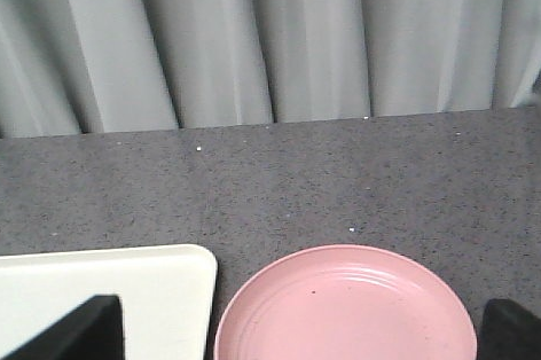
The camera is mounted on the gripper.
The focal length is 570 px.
Q: By how much should the gripper move forward to bring its tips level with the round pink plate in cm?
A: 28.6 cm
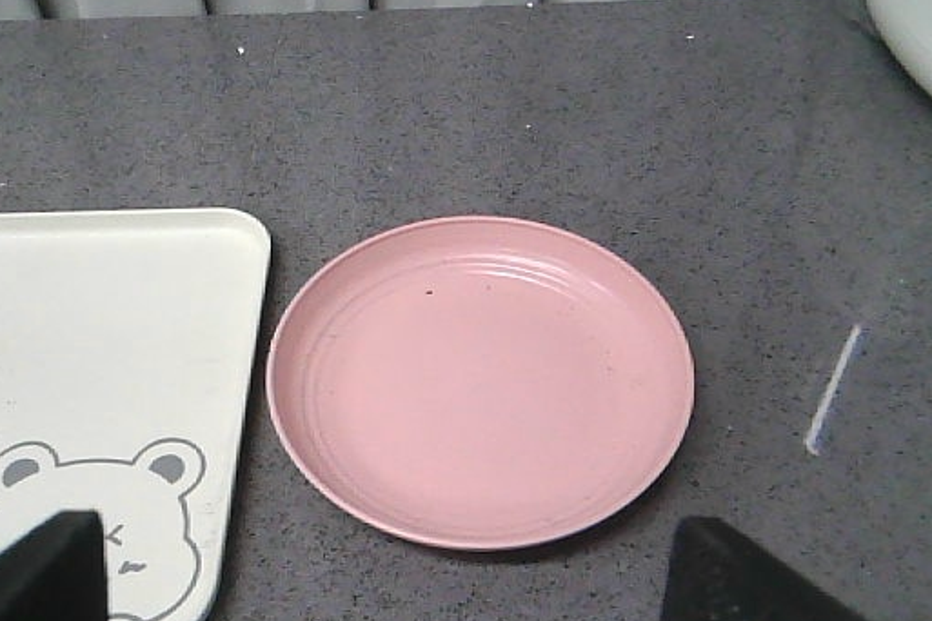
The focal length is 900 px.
Q: By how much should the gripper move forward to bring its tips level with the round pink plate in cm?
A: 31.7 cm
